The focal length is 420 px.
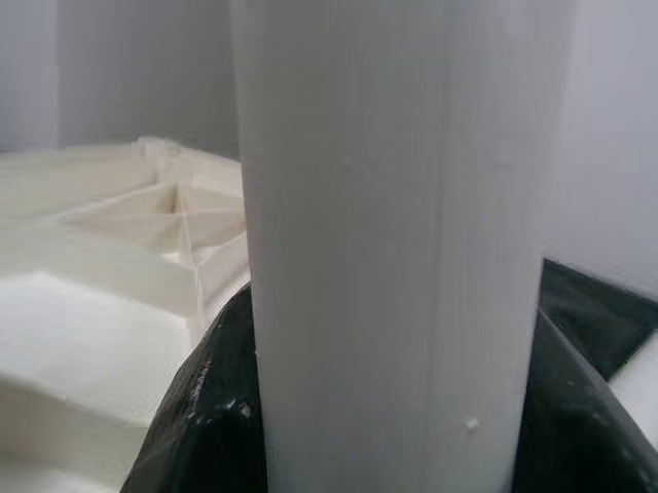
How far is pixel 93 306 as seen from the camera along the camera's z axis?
0.846ft

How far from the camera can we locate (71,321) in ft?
0.79

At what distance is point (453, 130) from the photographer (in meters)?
0.06

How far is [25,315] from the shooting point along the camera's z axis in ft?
0.77

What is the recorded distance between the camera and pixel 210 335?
0.07 meters

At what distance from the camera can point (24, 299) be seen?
0.25m

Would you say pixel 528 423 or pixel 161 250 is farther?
pixel 161 250

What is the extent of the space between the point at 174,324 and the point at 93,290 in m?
0.06

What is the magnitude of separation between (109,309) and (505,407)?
0.26m

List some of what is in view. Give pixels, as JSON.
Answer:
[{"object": "leg", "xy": [401, 236]}]

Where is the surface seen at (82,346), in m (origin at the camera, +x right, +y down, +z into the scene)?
(-0.132, 0.057, 0.221)

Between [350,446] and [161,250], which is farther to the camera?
[161,250]

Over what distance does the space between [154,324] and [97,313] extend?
0.03 meters

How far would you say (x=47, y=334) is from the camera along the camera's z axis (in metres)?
0.23

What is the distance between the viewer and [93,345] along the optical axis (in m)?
0.22

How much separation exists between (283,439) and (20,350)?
0.693 feet

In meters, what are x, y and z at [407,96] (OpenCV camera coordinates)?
(0.010, -0.019, 0.053)
